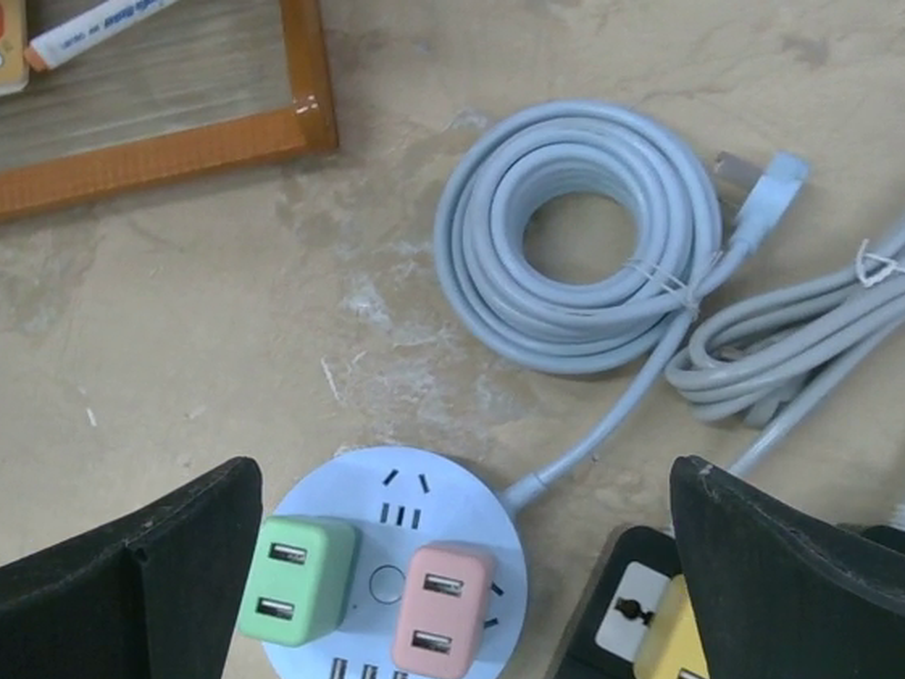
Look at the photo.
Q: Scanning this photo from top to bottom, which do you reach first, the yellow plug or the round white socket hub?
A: the round white socket hub
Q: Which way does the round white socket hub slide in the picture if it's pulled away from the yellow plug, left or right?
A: left
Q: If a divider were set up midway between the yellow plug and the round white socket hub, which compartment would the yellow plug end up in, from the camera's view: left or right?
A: right
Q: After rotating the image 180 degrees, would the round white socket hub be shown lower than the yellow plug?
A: yes
